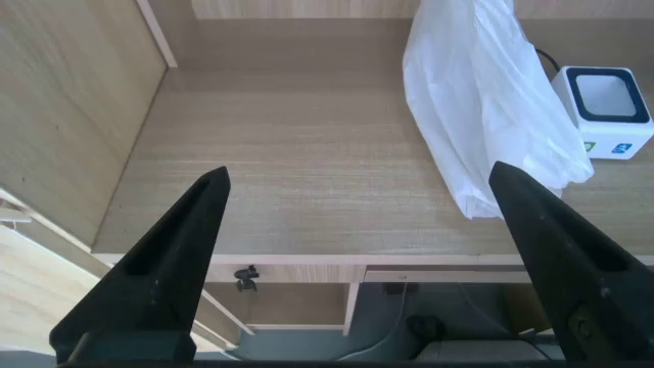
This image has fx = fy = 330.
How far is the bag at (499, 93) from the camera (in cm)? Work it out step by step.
True span ≈ 14.0 cm
Edges: (420, 132), (543, 72)
Span in pixels = √((543 - 420)² + (132 - 72)²) = 137 px
Depth = focal length × true span / span in pixels = 330 × 14.0 / 137 = 33.7 cm
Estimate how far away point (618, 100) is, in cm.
41.4
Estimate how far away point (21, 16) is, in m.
0.280
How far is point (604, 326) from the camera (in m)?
0.070
